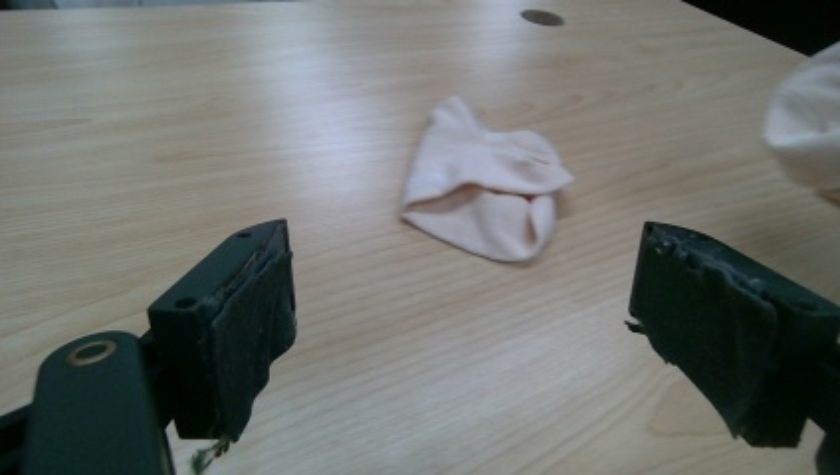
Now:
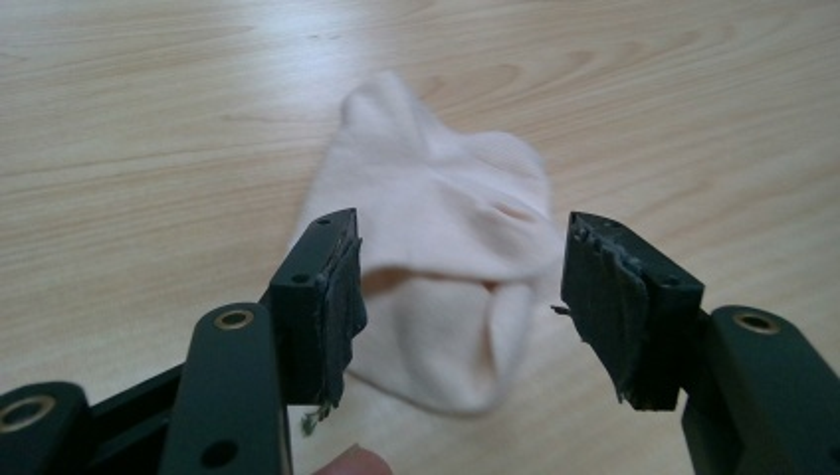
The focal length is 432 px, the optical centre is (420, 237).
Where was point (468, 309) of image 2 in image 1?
[517, 209]
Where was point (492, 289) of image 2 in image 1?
[530, 200]
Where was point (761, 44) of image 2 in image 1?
[702, 91]
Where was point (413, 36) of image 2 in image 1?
[462, 88]
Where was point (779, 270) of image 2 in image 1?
[718, 209]
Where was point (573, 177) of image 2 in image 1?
[575, 159]
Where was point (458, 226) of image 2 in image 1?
[507, 169]
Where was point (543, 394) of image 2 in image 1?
[566, 260]
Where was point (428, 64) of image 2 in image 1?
[474, 102]
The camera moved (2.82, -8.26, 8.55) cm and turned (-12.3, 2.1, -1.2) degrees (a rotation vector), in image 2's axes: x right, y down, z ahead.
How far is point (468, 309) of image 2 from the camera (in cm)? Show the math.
Same point in image 1: (517, 209)
Lens distortion: small
With the camera's turn undone = (517, 209) rotated by (12.3, -2.1, 1.2) degrees = (505, 116)
Parallax in y = 116 - 309 = -193 px
Pixels from centre = 116 - 237 = -121 px
Depth = (focal length * move down - pixels from centre * move ahead) / parallax = (432 * (-8.26) - (-121) * 8.55) / (-193) = (-3568.32 - (-1034.55)) / (-193) = -2533.77 / (-193) = 13.1 cm
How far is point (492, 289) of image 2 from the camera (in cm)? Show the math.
Same point in image 1: (530, 200)
Lens distortion: small
With the camera's turn undone = (530, 200) rotated by (12.3, -2.1, 1.2) degrees = (519, 106)
Parallax in y = 106 - 289 = -183 px
Pixels from centre = 106 - 237 = -131 px
Depth = (focal length * move down - pixels from centre * move ahead) / parallax = (432 * (-8.26) - (-131) * 8.55) / (-183) = (-3568.32 - (-1120.05)) / (-183) = -2448.27 / (-183) = 13.4 cm
